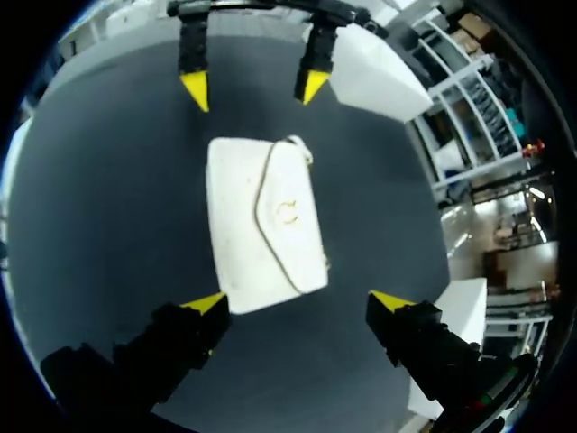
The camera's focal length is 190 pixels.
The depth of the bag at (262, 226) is 201 millimetres.
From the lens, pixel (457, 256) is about 2291 millimetres away.
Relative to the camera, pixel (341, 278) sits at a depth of 304 millimetres.
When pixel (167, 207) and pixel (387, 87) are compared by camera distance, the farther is pixel (387, 87).
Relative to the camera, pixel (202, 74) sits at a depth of 98 millimetres.
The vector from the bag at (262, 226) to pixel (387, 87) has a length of 454 millimetres.
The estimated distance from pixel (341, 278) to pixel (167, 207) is 286 millimetres.
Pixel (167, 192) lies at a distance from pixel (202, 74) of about 175 millimetres.
